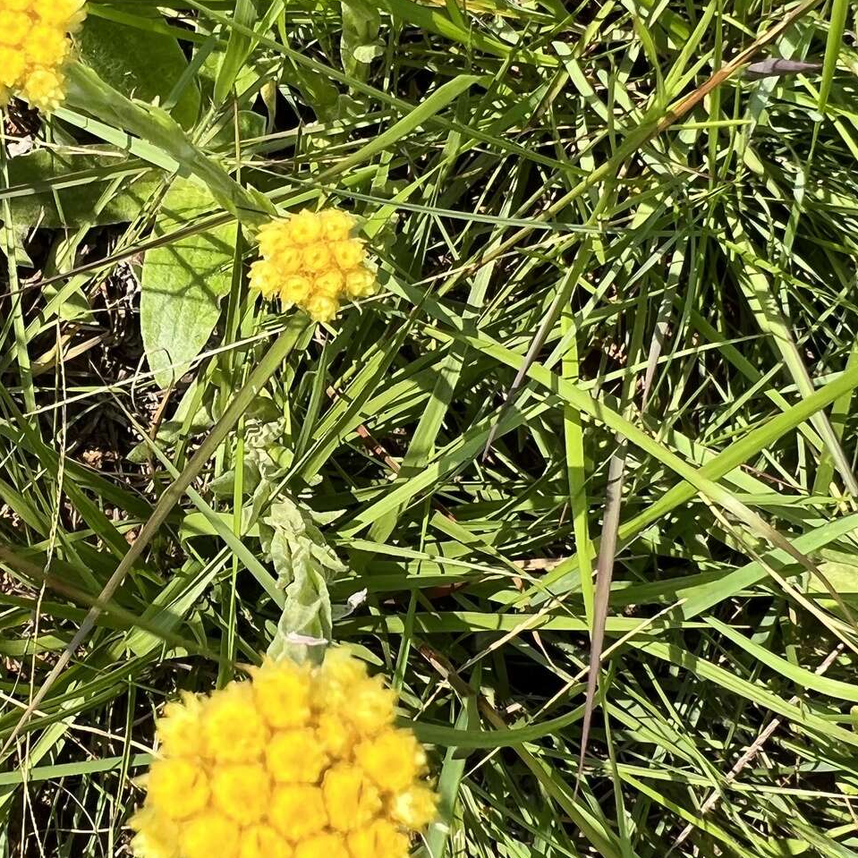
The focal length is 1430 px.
Question: Planning a pinch grasp on the grey-green leaf at (184, 280): how wide is it, in centimeters? No need to be exact.
Answer: 2 cm wide.

Question: Which is the closer of the two, the grey-green leaf at (184, 280) or the yellow flower cluster at (294, 806)?
Answer: It's the yellow flower cluster.

